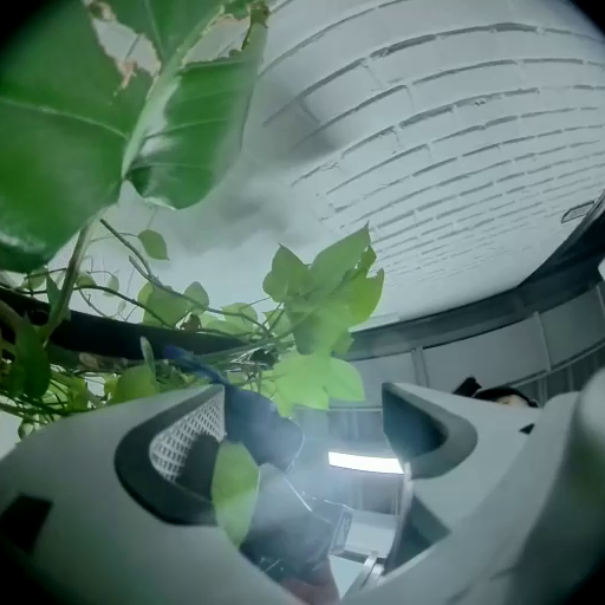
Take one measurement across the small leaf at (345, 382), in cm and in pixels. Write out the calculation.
Physical size: about 10.7 cm
Opposite edges: (341, 400), (351, 365)
Size in pixels = sqrt((351 - 341)^2 + (400 - 365)^2) = 36 px
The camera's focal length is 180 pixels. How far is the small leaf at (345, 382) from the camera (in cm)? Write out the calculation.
Depth = focal length * physical size / size in pixels = 180 * 10.7 / 36 = 53.5 cm
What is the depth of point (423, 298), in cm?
124.7
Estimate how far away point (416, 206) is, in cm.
41.9
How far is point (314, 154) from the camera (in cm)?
28.7
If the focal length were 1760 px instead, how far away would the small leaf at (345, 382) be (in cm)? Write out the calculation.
Depth = focal length * physical size / size in pixels = 1760 * 10.7 / 36 = 523.1 cm
